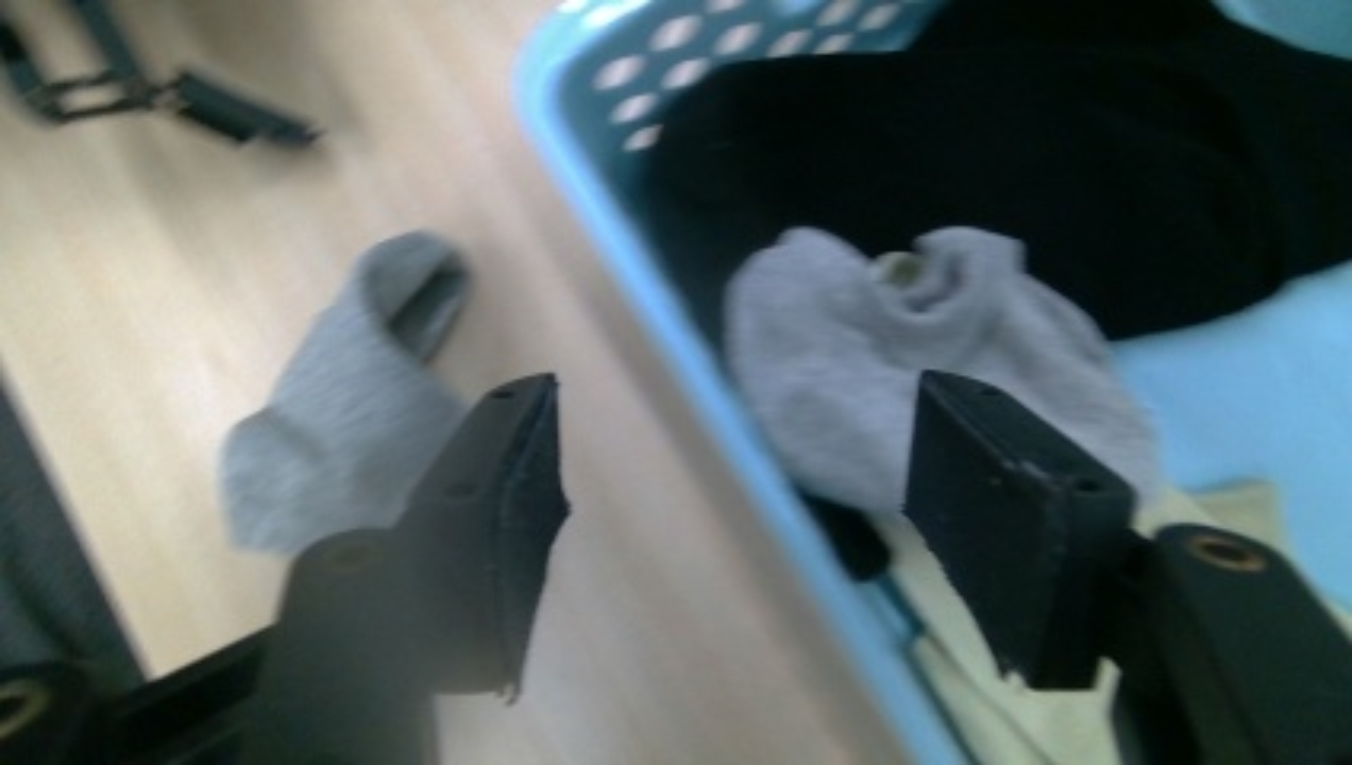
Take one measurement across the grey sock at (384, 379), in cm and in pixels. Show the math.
True size ~ 9.8 cm
Endpoints: (260, 546), (463, 276)
Size in the image = sqrt((463 - 260)**2 + (546 - 276)**2) = 338 px
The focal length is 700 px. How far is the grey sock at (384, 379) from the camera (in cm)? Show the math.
Depth = focal length * true size / size in the image = 700 * 9.8 / 338 = 20.3 cm
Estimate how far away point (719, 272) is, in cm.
18.3
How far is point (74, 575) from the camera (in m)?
0.327
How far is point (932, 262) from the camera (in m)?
0.165
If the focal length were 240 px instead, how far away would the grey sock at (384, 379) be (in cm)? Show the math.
Depth = focal length * true size / size in the image = 240 * 9.8 / 338 = 7.0 cm
